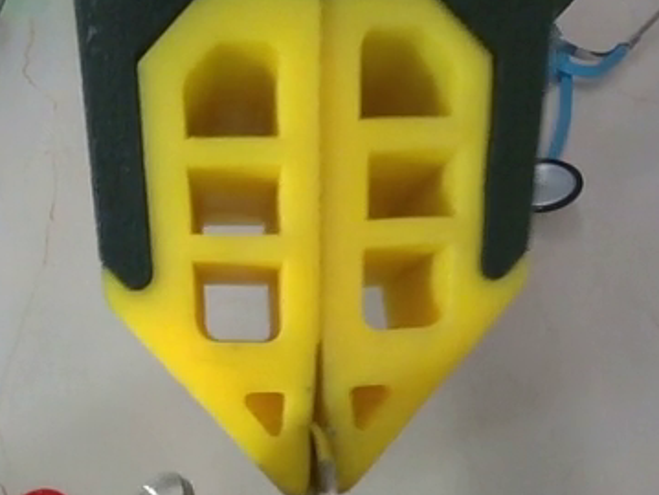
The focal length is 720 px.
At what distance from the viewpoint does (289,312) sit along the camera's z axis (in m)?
0.084

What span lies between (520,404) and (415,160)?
0.922 ft

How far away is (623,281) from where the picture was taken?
0.413 meters

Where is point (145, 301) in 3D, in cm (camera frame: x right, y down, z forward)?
(-2.1, 0.6, 8.2)

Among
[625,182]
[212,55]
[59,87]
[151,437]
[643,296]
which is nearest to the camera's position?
[212,55]

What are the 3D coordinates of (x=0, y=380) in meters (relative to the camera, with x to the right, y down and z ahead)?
(-0.125, 0.051, 0.263)

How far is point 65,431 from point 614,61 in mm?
427

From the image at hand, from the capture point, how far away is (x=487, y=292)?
0.291 feet

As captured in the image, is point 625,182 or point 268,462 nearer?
point 268,462

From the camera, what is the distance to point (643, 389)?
14.73 inches

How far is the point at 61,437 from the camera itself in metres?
0.260

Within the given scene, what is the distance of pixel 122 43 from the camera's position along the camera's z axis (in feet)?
0.254

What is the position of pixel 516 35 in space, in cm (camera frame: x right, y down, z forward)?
(2.1, -2.3, 8.4)

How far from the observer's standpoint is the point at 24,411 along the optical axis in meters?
0.260

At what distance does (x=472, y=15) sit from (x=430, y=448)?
0.257m

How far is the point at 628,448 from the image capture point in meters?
0.350

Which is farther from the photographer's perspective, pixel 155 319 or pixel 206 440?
pixel 206 440

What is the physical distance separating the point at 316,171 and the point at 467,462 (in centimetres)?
26.1

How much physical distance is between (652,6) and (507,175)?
591 millimetres

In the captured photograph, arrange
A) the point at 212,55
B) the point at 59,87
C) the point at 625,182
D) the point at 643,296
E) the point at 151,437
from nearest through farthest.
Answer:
the point at 212,55 < the point at 151,437 < the point at 59,87 < the point at 643,296 < the point at 625,182

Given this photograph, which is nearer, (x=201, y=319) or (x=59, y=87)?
(x=201, y=319)

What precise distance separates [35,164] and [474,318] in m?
0.282

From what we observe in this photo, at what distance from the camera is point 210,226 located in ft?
0.306
